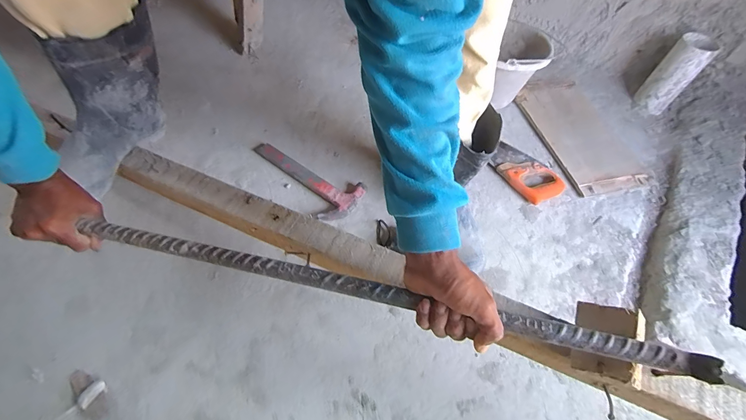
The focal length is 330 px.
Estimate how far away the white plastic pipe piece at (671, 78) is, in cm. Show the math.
Opposite edges: (708, 36), (641, 108)
True size across the line of sight: about 27.3 cm
Apparent size = sqrt((708 - 641)^2 + (108 - 36)^2) = 98 px
Depth = focal length * true size / apparent size = 330 * 27.3 / 98 = 91.9 cm
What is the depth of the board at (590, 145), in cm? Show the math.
Opposite edges: (543, 80), (621, 191)
True size across the line of sight: about 37.1 cm
Apparent size = sqrt((621 - 543)^2 + (191 - 80)^2) = 136 px
Depth = focal length * true size / apparent size = 330 * 37.1 / 136 = 90.0 cm
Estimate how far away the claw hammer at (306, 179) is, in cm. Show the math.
Opposite edges: (253, 149), (363, 195)
True size across the line of sight: about 28.0 cm
Apparent size = sqrt((363 - 253)^2 + (195 - 149)^2) = 119 px
Depth = focal length * true size / apparent size = 330 * 28.0 / 119 = 77.6 cm
